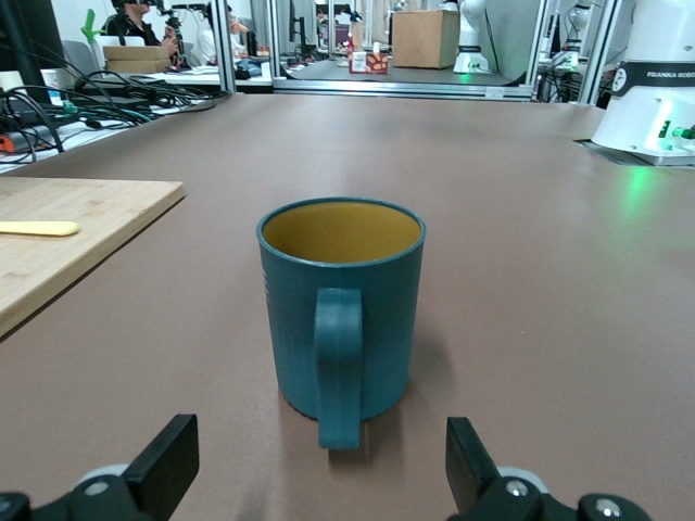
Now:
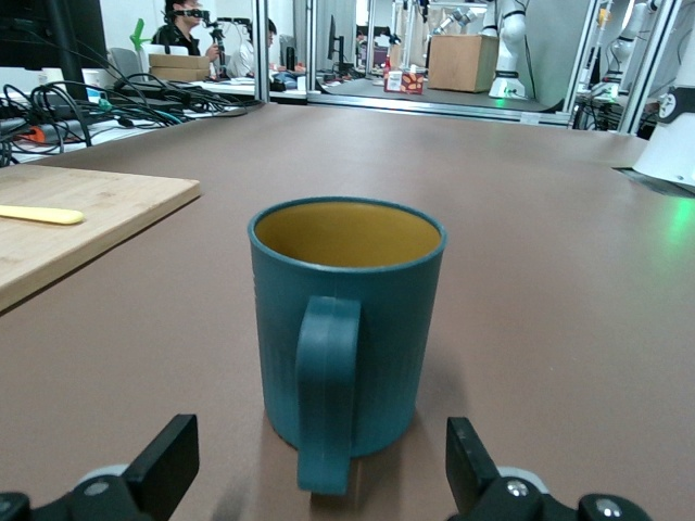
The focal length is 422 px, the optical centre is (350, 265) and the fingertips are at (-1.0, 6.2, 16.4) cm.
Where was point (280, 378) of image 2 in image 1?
[295, 360]
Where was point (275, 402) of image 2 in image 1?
[290, 381]
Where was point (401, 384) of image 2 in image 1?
[396, 357]
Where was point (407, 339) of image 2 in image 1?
[399, 317]
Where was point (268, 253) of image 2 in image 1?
[277, 254]
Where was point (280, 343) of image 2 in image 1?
[294, 330]
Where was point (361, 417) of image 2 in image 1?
[366, 387]
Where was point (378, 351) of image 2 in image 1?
[376, 330]
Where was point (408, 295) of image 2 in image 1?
[398, 282]
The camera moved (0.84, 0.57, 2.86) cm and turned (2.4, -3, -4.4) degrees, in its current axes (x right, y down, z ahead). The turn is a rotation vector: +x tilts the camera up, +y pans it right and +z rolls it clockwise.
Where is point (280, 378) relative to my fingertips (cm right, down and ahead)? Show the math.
Match in image 1: (295, 360)
Lens distortion: small
With the camera's turn undone = (295, 360) rotated by (-2.4, 3, 4.4) degrees = (309, 374)
Parallax in x = 309 - 280 = 29 px
Pixels from centre = 309 - 350 = -41 px
Depth = (focal length * move right - pixels from centre * move ahead) / parallax = (422 * 0.84 - (-41) * 2.86) / 29 = (354.48 - (-117.26)) / 29 = 471.74 / 29 = 16.3 cm
Right of the camera = (x - centre x) * depth / focal length = (280 - 350) * 16.3 / 422 = -2.7 cm
Down from the camera = (y - centre y) * depth / focal length = (378 - 265) * 16.3 / 422 = 4.4 cm
From the fingertips = (right, down, depth) - fingertips = (-2.7, 4.4, 16.3) - (-1.0, 6.2, 16.4) = (-1.7, -1.8, -0.1) cm
If I closed now, would that point be between the fingertips? no
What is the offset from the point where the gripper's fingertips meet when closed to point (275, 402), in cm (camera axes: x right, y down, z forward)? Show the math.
Match in image 1: (290, 381)
Lens distortion: small
With the camera's turn undone = (290, 381) rotated by (-2.4, 3, 4.4) degrees = (302, 395)
Parallax in x = 302 - 275 = 27 px
Pixels from centre = 302 - 350 = -48 px
Depth = (focal length * move right - pixels from centre * move ahead) / parallax = (422 * 0.84 - (-48) * 2.86) / 27 = (354.48 - (-137.28)) / 27 = 491.76 / 27 = 18.2 cm
Right of the camera = (x - centre x) * depth / focal length = (275 - 350) * 18.2 / 422 = -3.2 cm
Down from the camera = (y - centre y) * depth / focal length = (402 - 265) * 18.2 / 422 = 5.9 cm
From the fingertips = (right, down, depth) - fingertips = (-3.2, 5.9, 18.2) - (-1.0, 6.2, 16.4) = (-2.2, -0.3, 1.8) cm
If I closed now, would that point be between the fingertips? no
